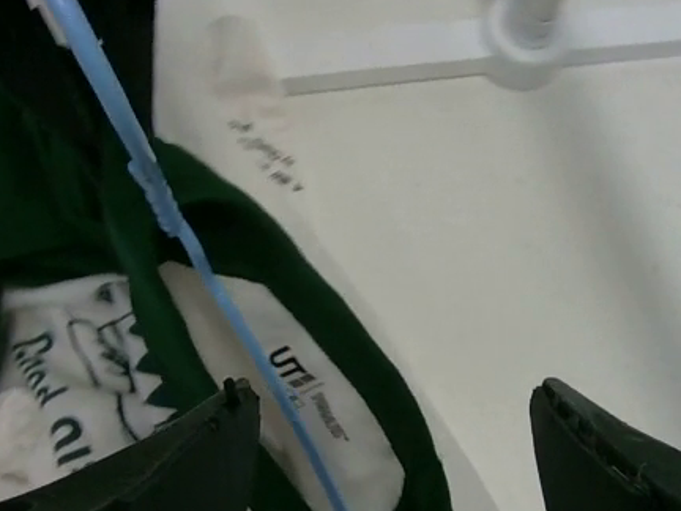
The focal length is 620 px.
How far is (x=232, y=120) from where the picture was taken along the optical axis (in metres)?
0.386

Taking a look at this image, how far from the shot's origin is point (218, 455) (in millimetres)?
115

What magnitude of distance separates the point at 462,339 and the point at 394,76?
0.170 meters

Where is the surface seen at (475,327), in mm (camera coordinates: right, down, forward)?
(76, 41, 344)

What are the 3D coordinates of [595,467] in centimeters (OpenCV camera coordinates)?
(4.1, 3.5, 9.5)

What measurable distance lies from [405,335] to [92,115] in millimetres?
211

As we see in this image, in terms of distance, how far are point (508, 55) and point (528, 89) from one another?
0.111 feet

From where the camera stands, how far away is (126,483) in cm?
8.7

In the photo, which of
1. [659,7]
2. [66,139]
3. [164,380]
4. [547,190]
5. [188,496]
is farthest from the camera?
[659,7]

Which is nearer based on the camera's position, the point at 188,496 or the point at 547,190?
the point at 188,496

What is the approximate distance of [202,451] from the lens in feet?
0.349

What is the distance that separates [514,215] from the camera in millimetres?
369

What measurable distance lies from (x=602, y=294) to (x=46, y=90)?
30.2 centimetres

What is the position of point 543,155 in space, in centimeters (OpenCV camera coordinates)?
(12.7, -6.3, 38.4)

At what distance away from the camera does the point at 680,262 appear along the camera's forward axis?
36.0cm

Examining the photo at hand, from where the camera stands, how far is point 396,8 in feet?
1.379

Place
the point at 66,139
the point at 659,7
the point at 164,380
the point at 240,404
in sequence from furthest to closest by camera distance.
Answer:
the point at 659,7
the point at 164,380
the point at 66,139
the point at 240,404

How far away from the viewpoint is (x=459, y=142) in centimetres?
38.6

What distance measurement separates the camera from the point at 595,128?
0.392 meters

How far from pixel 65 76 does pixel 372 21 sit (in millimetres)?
291

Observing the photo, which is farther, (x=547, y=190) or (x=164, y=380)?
(x=547, y=190)

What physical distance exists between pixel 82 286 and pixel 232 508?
0.207 m
